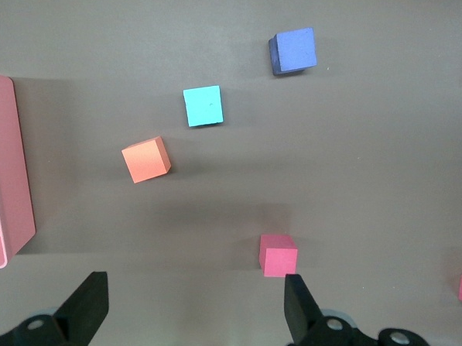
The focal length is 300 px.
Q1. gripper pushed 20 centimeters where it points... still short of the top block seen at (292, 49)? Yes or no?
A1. Yes.

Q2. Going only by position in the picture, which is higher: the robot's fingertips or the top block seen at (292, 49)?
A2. In the picture, the top block seen at (292, 49) appears higher than the robot's fingertips.

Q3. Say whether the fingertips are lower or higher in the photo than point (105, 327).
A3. In the photo, the fingertips appear higher than point (105, 327).

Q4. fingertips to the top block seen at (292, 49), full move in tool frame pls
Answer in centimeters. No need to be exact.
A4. You'd move 13 centimeters to the right, 22 centimeters up and 33 centimeters forward.

